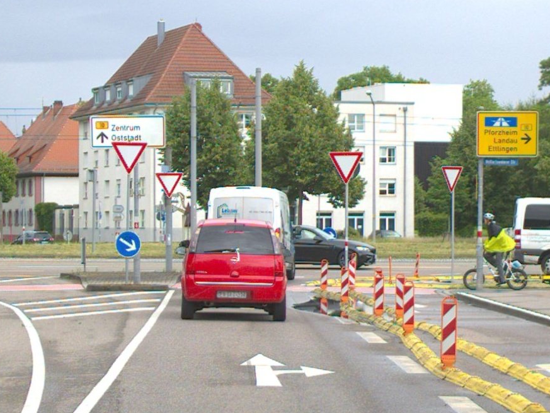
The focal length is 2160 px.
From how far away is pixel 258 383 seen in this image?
20.3 meters

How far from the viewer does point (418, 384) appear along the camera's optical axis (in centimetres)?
2127

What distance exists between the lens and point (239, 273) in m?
33.7

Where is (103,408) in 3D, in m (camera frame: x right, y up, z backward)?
(-1.39, -1.62, -17.40)

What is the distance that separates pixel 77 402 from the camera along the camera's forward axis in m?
18.1

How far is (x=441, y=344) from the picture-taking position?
85.1 feet

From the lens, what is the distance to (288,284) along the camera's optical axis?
111 ft

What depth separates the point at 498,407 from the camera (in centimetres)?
1803

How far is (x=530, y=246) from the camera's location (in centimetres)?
5389

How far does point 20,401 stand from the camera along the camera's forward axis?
18155 mm
